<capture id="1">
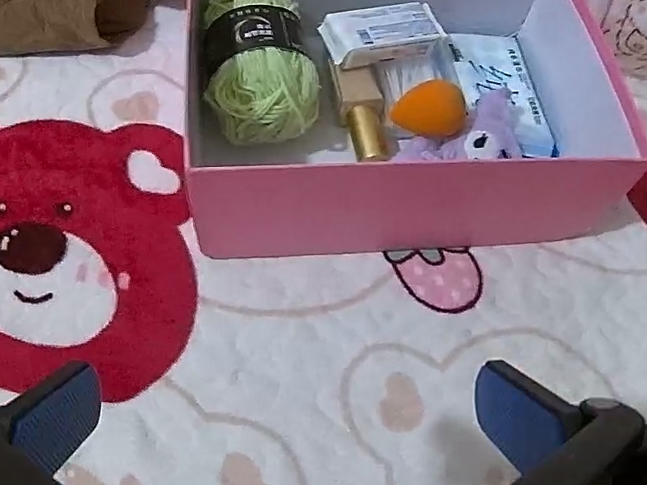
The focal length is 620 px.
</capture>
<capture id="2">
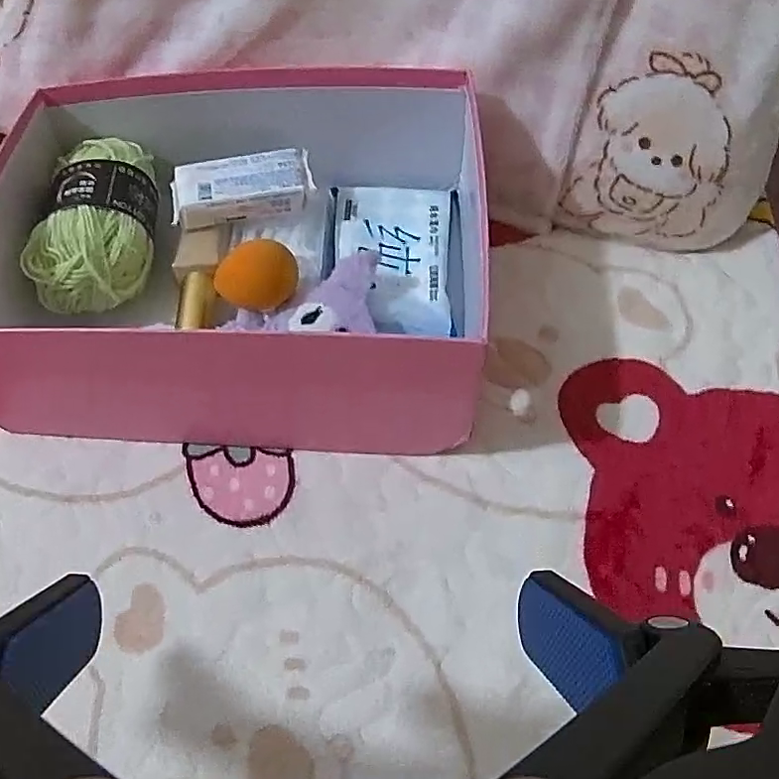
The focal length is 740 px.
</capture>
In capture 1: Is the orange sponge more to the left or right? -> right
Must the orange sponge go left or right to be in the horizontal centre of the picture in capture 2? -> right
